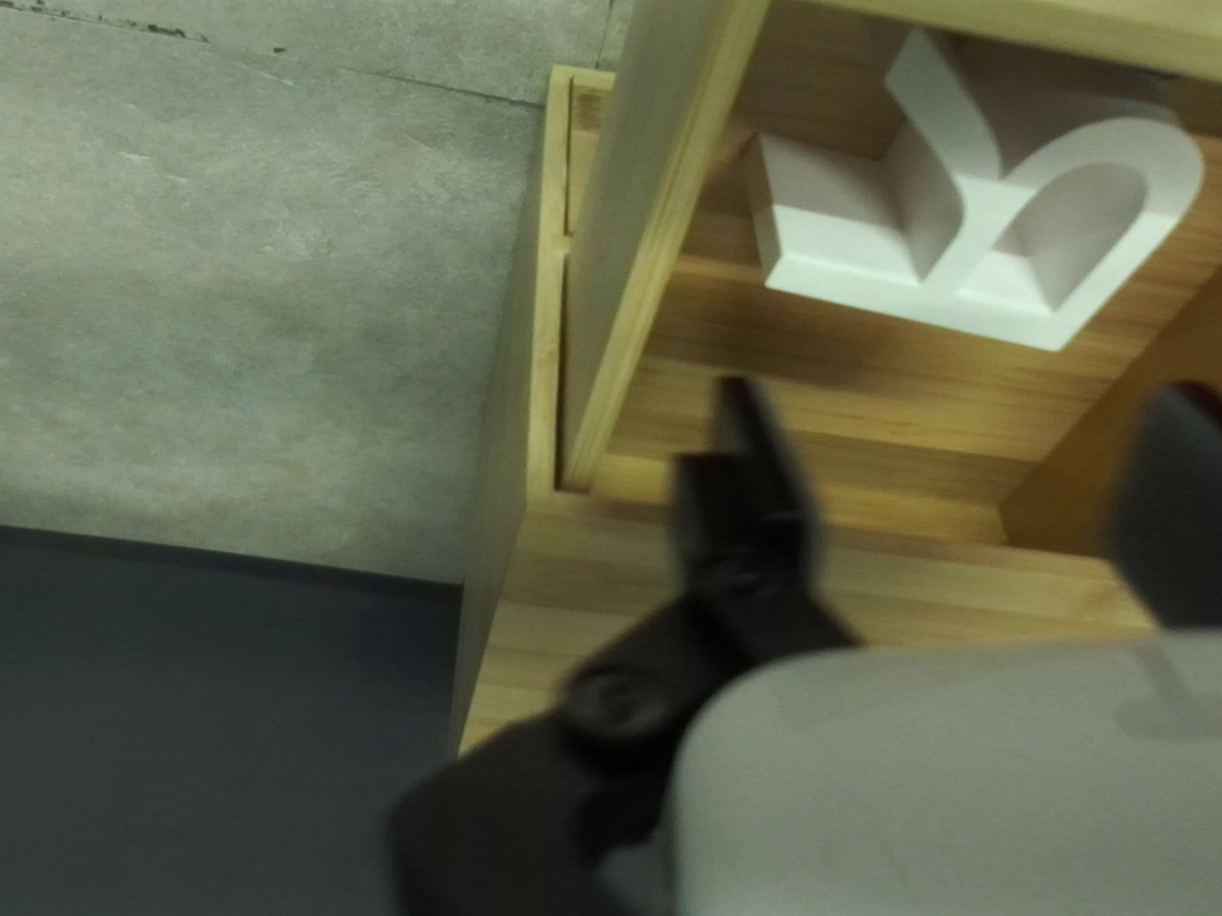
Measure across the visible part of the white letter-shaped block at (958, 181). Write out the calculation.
Physical size ~ 7.8 cm
Edge pixels: (757, 138), (1174, 227)
Size in the image = sqrt((1174 - 757)**2 + (227 - 138)**2) = 426 px
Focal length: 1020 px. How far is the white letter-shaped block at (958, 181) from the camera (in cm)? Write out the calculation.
Depth = focal length * physical size / size in the image = 1020 * 7.8 / 426 = 18.7 cm
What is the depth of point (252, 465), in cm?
48.3
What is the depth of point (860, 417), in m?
0.28
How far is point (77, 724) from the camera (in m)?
0.50
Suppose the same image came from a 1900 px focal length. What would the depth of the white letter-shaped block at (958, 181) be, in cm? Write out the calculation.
Depth = focal length * physical size / size in the image = 1900 * 7.8 / 426 = 34.8 cm
